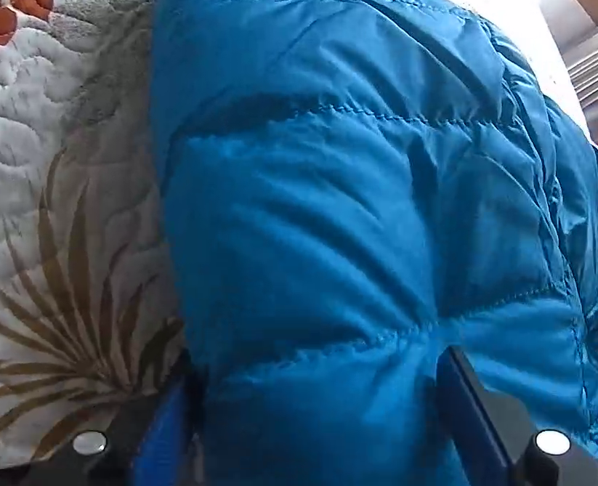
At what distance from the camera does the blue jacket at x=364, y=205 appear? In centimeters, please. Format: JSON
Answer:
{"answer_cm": 12.1}
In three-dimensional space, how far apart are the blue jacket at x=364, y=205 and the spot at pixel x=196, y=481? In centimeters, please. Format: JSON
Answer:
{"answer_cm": 11.1}
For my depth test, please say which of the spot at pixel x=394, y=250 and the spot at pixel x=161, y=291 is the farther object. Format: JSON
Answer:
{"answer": "spot at pixel x=161, y=291"}
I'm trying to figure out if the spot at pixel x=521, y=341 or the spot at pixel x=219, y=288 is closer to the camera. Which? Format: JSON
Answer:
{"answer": "spot at pixel x=219, y=288"}
